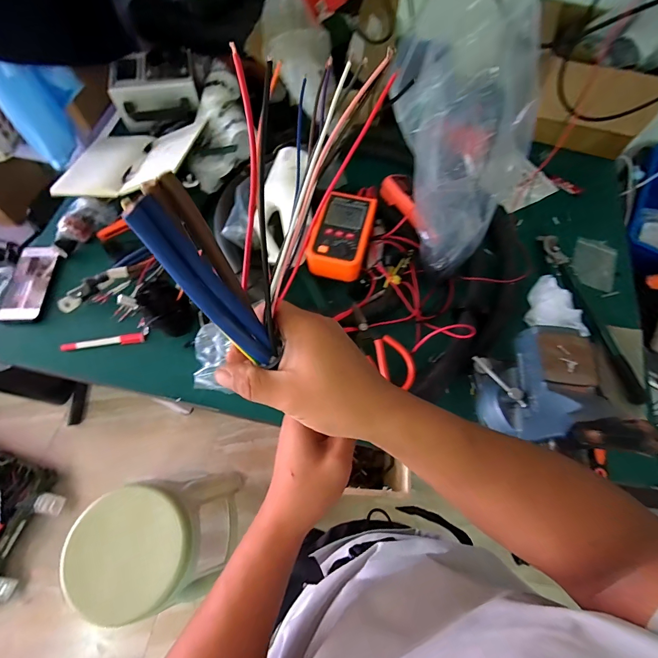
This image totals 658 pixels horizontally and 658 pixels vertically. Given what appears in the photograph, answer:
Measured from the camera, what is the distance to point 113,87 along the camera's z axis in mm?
747

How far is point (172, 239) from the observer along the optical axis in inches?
7.34

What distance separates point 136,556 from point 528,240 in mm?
1115

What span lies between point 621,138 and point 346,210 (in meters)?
0.628

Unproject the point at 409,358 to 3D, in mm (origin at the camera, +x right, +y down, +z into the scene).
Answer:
(135, 49, 598)

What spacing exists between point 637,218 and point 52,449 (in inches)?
79.75

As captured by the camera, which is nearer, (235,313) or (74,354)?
(235,313)

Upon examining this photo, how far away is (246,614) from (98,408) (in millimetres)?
1406

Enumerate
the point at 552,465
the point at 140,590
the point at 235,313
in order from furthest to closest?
the point at 140,590 > the point at 552,465 > the point at 235,313

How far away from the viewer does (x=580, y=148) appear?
850 mm

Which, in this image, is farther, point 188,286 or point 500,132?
point 500,132

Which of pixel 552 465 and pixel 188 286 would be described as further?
pixel 552 465

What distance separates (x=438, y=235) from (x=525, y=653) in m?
0.577

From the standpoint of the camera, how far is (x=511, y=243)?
734 millimetres

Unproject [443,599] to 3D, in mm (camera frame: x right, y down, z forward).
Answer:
(96, 225, 298)

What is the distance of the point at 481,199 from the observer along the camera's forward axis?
2.242ft

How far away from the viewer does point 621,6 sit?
21.14 inches

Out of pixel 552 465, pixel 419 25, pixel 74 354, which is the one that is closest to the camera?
pixel 552 465

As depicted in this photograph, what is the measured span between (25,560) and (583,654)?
63.88 inches

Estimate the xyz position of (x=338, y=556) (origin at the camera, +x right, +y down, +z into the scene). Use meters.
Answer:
(0.011, 0.265, 0.418)

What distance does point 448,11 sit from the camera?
0.538 metres

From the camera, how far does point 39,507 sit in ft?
3.930

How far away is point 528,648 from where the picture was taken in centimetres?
19.8
